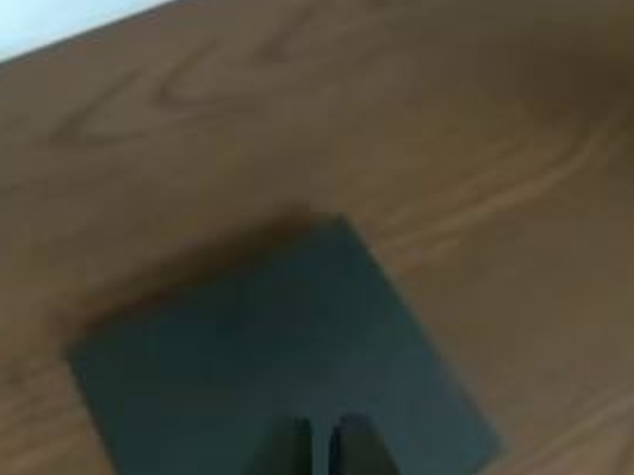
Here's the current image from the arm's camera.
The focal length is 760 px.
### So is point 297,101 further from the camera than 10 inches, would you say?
Yes.

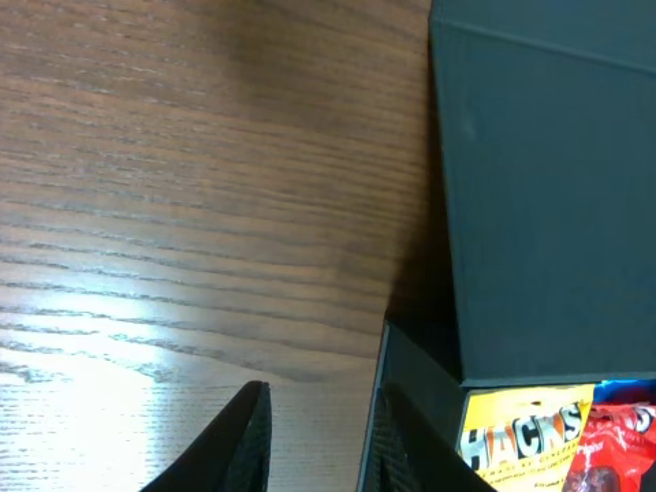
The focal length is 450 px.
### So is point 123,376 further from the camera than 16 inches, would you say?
No.

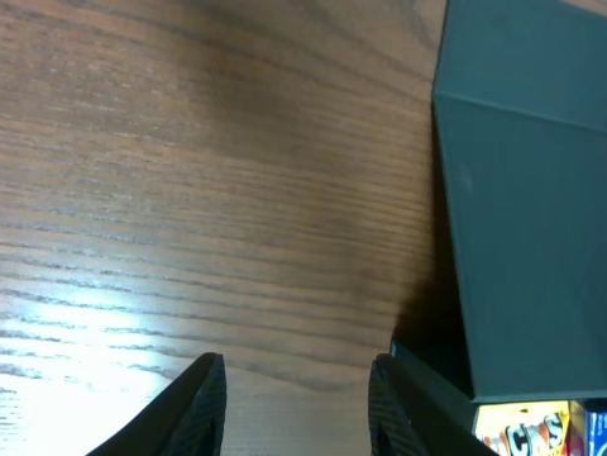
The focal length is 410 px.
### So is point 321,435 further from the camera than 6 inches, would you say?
Yes.

